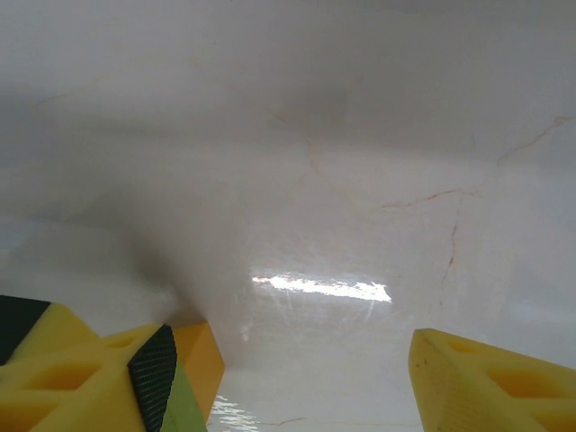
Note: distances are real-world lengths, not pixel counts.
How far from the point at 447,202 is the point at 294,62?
9.5 cm

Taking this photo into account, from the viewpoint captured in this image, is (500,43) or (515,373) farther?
(500,43)

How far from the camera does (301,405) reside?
0.669 ft

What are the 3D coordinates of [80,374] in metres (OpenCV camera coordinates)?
(-0.042, 0.032, 0.071)

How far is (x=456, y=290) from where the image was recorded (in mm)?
177

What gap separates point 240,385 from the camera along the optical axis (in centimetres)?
20.3

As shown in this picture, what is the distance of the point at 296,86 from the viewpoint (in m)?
0.156

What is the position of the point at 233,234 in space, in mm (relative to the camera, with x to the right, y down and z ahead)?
(-26, 9, 177)

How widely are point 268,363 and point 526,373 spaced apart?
15.0cm

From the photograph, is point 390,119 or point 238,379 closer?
point 390,119

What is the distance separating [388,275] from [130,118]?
0.480ft

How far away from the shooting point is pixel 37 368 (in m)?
0.068

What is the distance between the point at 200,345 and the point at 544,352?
179 mm

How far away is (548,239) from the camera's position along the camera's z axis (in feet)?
0.547

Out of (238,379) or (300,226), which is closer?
(300,226)

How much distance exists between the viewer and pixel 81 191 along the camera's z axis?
177mm

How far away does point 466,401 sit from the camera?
0.215ft

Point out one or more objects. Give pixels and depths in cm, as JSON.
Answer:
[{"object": "orange block", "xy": [200, 361], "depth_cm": 17.3}]
